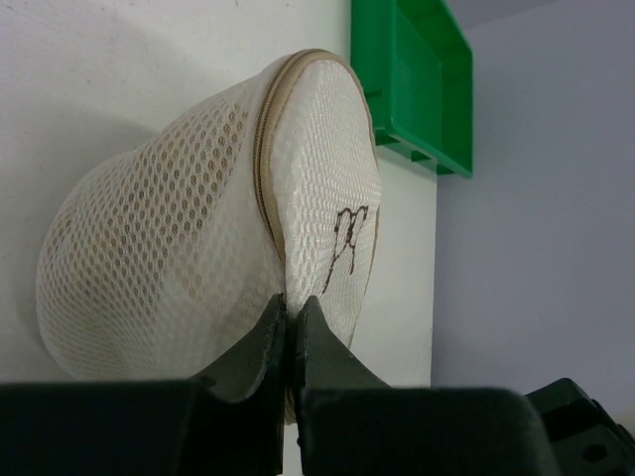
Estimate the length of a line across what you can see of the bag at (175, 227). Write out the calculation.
Actual size ≈ 16.7 cm
Opposite edges: (41, 254), (379, 187)
Size in the image = √((379 - 41)² + (254 - 187)²) = 345 px
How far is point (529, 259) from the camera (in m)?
0.688
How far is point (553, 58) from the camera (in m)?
0.691
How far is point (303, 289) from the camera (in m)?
0.128
